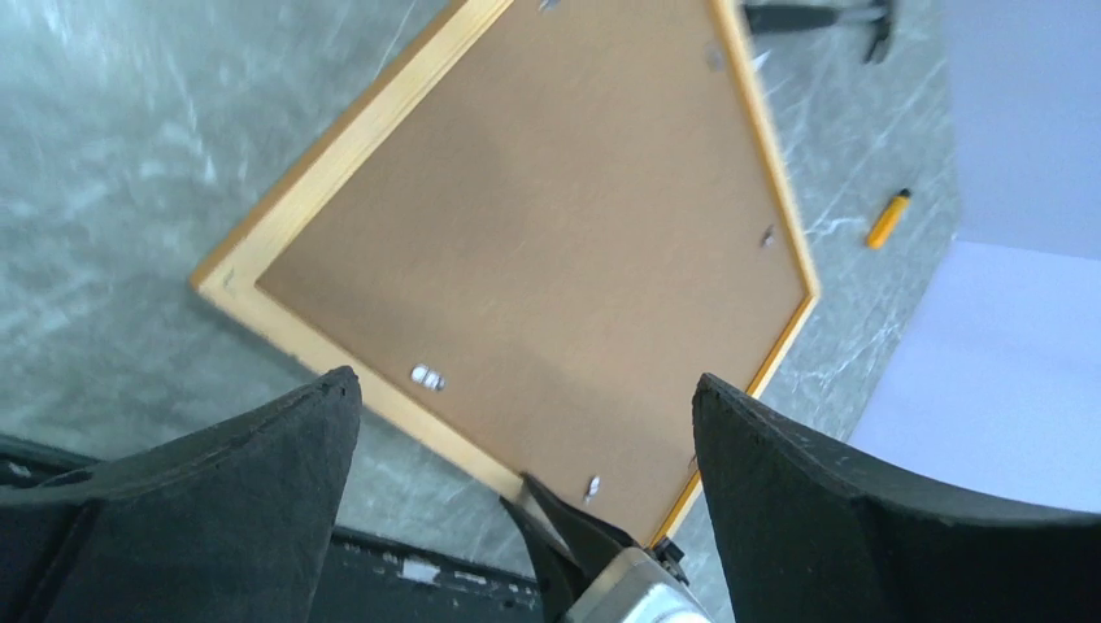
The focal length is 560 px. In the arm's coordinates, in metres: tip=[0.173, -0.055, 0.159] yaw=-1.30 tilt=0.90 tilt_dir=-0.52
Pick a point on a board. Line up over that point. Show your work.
Board: at (545, 247)
Where the gripper would land: (329, 282)
Error right in the picture ~ 0.126 m
Error up in the picture ~ 0.001 m
Picture right, in the arm's axes = (cos(yaw), sin(yaw)) = (cos(-1.30), sin(-1.30)) = (0.267, -0.964)
Picture up, in the arm's axes = (-sin(yaw), cos(yaw)) = (0.964, 0.267)
Move = error right * picture right + error up * picture up = 0.126 * (0.267, -0.964) + 0.001 * (0.964, 0.267) = (0.035, -0.121) m
Goal = tip + move = (0.173, -0.055) + (0.035, -0.121) = (0.208, -0.176) m
Distance to move = sqrt(0.035**2 + (-0.121)**2) = 0.126 m
Lined up before moving (within 0.02 m)? 0.126 >= 0.02, so no
